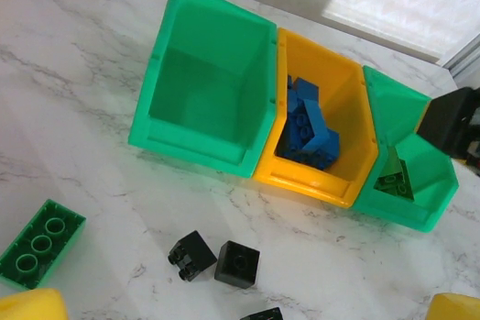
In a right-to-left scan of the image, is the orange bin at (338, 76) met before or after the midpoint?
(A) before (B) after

A

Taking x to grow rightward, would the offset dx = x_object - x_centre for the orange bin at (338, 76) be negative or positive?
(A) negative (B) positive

B

